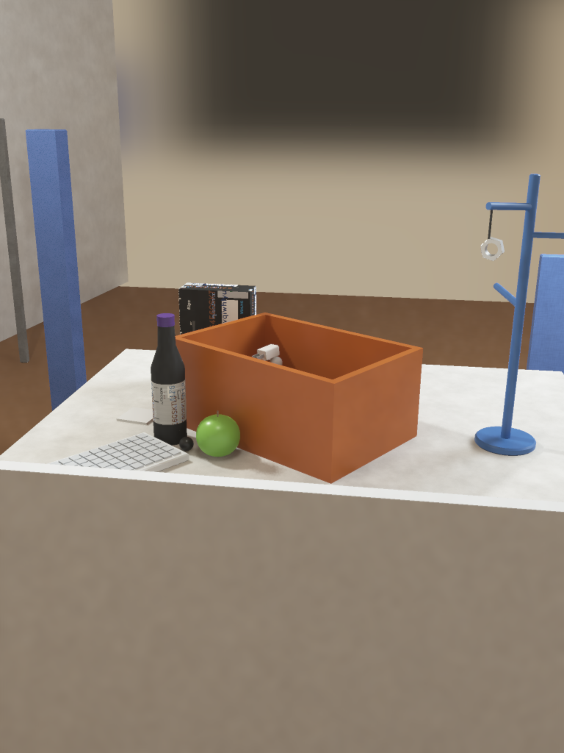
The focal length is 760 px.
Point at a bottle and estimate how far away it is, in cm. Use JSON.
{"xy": [168, 385], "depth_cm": 131.8}
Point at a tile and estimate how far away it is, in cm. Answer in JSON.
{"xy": [136, 416], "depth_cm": 147.1}
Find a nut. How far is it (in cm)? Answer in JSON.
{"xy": [487, 254], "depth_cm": 121.4}
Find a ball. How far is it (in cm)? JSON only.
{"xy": [186, 443], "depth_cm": 131.9}
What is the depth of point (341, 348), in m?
1.455
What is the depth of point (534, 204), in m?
1.229
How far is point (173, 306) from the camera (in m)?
5.541
